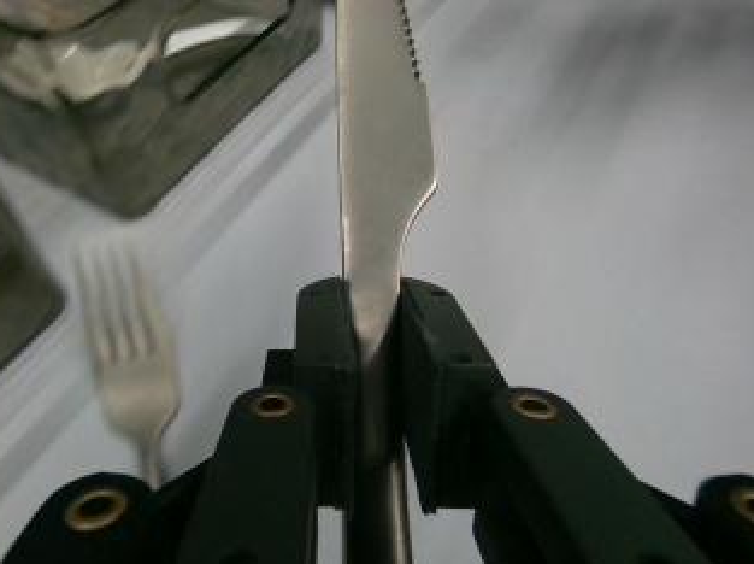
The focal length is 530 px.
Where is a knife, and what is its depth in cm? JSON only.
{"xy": [386, 181], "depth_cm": 9.8}
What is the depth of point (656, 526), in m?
0.047
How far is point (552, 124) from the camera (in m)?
0.242
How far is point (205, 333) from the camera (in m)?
0.178
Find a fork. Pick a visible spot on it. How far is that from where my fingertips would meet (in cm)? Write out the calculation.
Where the fingertips would meet: at (369, 324), depth ≈ 11.4 cm
Fork: at (128, 355), depth ≈ 17.2 cm
Forward = object depth − fingertip depth = 17.2 − 11.4 = 5.8 cm
Right of the fingertips ≈ -7.4 cm
Down from the fingertips ≈ 1.4 cm
Total distance = √(forward² + right² + down²) = √(5.8² + (-7.4)² + 1.4²) = 9.5 cm
